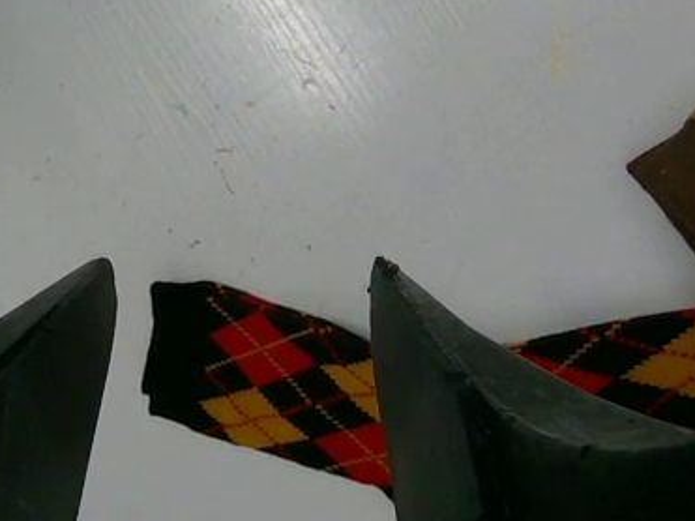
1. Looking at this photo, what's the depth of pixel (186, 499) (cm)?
About 41.6 cm
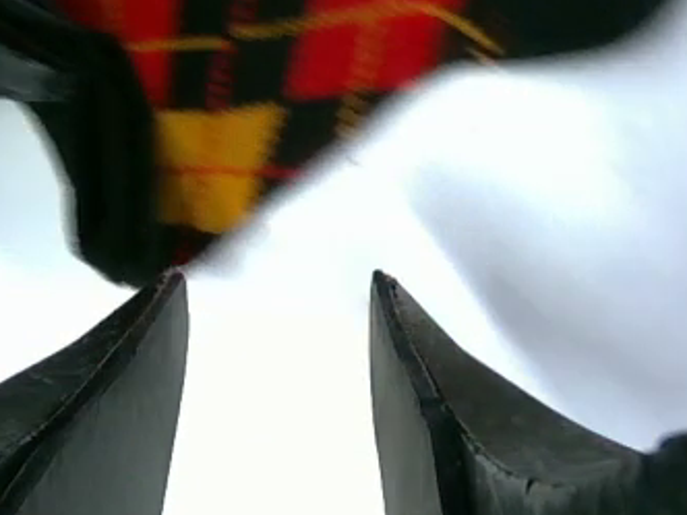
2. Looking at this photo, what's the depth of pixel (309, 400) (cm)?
About 24.2 cm
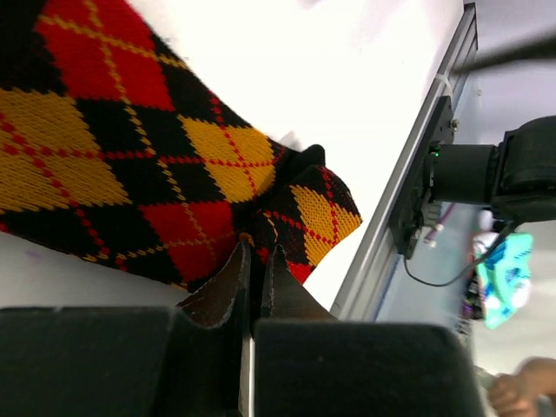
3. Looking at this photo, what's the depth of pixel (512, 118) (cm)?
About 59.1 cm
